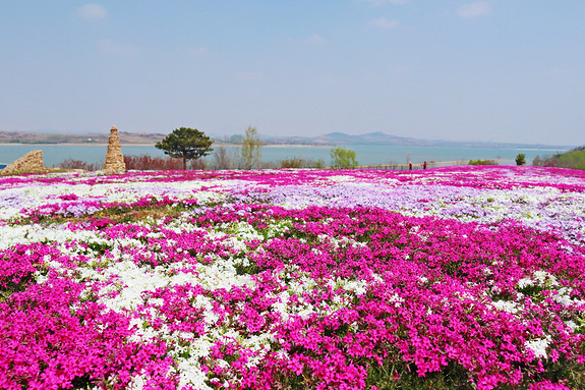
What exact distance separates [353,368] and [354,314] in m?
1.13

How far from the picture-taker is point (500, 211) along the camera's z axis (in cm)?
1152

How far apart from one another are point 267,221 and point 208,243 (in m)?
2.63

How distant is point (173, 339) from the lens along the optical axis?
426 cm

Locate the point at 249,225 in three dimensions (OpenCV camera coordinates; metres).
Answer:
(-1.25, 0.90, 9.25)

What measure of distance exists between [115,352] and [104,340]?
0.43 m

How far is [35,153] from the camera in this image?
34671 millimetres

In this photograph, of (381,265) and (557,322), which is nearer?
(557,322)

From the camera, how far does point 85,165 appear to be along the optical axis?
46.4 m

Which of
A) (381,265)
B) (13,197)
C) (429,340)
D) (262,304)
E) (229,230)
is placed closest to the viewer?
(429,340)

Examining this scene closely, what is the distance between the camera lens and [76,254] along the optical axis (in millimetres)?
6771

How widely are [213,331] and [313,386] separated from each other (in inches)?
64.4

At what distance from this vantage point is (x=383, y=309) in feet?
16.1

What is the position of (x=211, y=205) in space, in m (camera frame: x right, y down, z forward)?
(-3.10, 0.40, 12.07)

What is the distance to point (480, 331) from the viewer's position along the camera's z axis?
14.6ft

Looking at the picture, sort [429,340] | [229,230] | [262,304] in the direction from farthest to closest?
[229,230], [262,304], [429,340]

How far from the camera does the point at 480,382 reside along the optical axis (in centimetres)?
363

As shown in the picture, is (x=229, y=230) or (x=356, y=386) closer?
(x=356, y=386)

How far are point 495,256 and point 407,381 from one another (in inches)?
178

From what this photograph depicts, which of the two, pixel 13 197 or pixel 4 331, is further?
pixel 13 197

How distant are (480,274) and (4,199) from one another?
53.4 feet

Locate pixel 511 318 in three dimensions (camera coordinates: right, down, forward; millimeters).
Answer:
(3235, 1824, 4697)

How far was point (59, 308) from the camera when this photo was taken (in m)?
4.69
